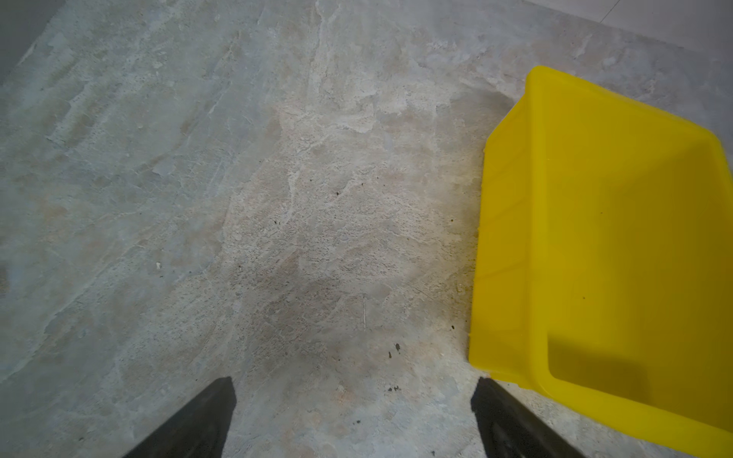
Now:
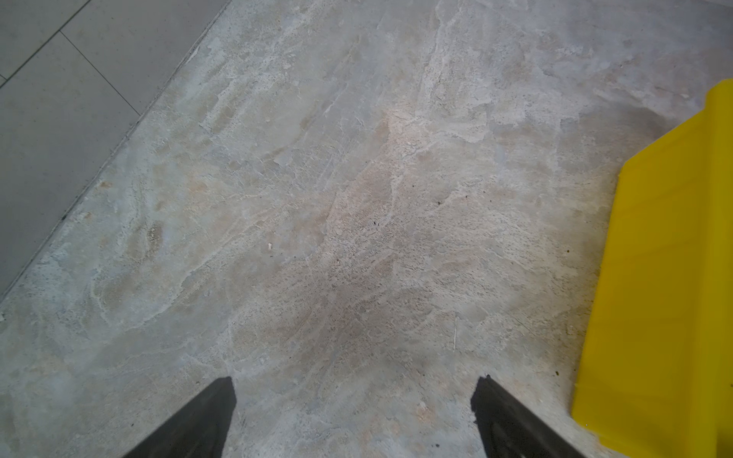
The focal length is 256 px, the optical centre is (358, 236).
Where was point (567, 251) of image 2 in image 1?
[451, 220]
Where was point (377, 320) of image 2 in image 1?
[287, 318]
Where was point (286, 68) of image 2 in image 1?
[157, 67]
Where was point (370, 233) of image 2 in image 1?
[272, 233]
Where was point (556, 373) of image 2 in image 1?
[452, 328]
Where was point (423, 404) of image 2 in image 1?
[340, 387]
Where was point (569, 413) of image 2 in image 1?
[466, 359]
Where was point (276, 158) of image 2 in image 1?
[155, 168]
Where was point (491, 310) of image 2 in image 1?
[394, 284]
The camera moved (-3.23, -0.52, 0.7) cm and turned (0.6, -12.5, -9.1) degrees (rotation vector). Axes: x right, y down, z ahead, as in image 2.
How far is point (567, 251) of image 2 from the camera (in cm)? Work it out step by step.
Match in image 1: (451, 220)
Lens distortion: small
Corrected for the turn = (451, 220) rotated by (-0.6, 12.5, 9.1) degrees = (522, 242)
Disparity in x = 522 − 567 = -45 px
Pixels from centre = 522 − 358 = 164 px
Depth = (focal length × move right − pixels from centre × move ahead) / disparity = (256 × (-3.23) − 164 × 0.7) / (-45) = (-826.88 − 114.8) / (-45) = -941.68 / (-45) = 20.9 cm
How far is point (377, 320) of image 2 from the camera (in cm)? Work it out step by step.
Match in image 1: (287, 318)
Lens distortion: small
Corrected for the turn = (287, 318) rotated by (-0.6, 12.5, 9.1) degrees = (333, 310)
Disparity in x = 333 − 377 = -44 px
Pixels from centre = 333 − 358 = -25 px
Depth = (focal length × move right − pixels from centre × move ahead) / disparity = (256 × (-3.23) − (-25) × 0.7) / (-44) = (-826.88 − (-17.5)) / (-44) = -809.38 / (-44) = 18.4 cm
